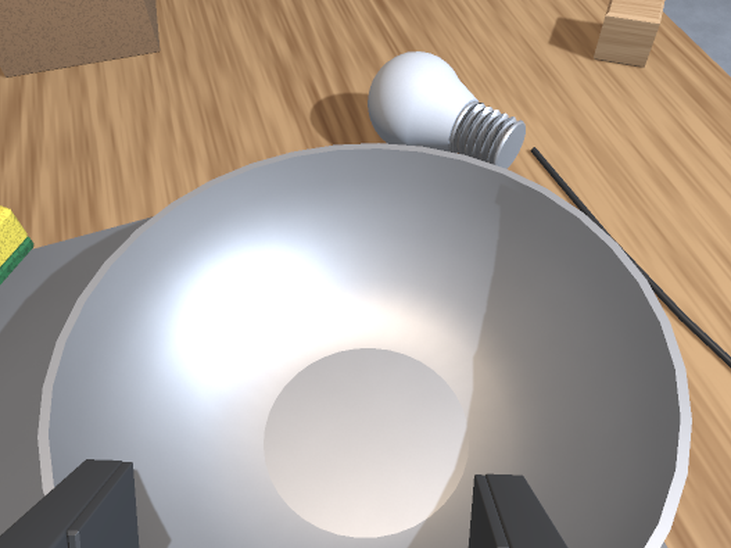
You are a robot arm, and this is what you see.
In the picture from the camera on the wrist, what's the up/down difference between the block near (629, 31) and the gripper's direction line (inches)? A rough figure will do. Positive means up.
Answer: +5
Left or right of the claw is the spot at pixel (380, 482)?
Answer: right
Relative to the TCP, is the bulb near (439, 111) off to the right? Write 1 for yes and 0 for no.
Answer: 1
How should I move, left or right, to get my gripper in line with the block near (629, 31)?
Answer: right
Tell me the up/down offset of the bulb near (439, 111) relative to the end effector's line of sight in the wrist image. (Unit: inches) A rough figure will do. Use signs: + is up.
Answer: +3
Could you estimate how far the bulb near (439, 111) is from the camera (inches)? A rough figure will do.
Answer: 12
